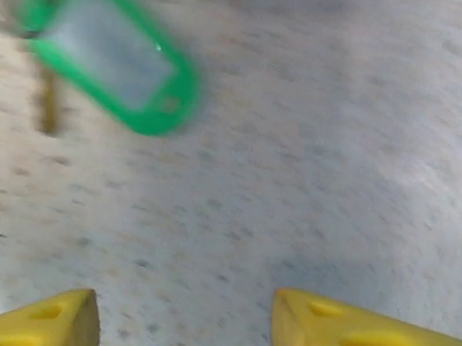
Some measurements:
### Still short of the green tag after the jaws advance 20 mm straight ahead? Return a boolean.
True

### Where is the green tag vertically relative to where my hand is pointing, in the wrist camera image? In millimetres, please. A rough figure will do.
50 mm up.

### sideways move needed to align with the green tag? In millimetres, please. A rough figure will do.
20 mm to the left.

